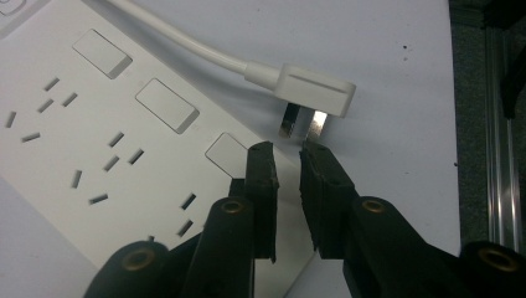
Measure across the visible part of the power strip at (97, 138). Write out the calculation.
True span ≈ 8.4 cm
Endpoints: (41, 212), (158, 61)
Span in the image = √((158 - 41)² + (212 - 61)²) = 191 px
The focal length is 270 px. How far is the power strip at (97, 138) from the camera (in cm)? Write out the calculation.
Distance from the camera = focal length · true span / span in the image = 270 · 8.4 / 191 = 11.9 cm
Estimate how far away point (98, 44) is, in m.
0.133
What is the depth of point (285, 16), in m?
0.169
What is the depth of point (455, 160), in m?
0.148
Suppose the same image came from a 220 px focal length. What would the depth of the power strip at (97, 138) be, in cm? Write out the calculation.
Distance from the camera = focal length · true span / span in the image = 220 · 8.4 / 191 = 9.7 cm
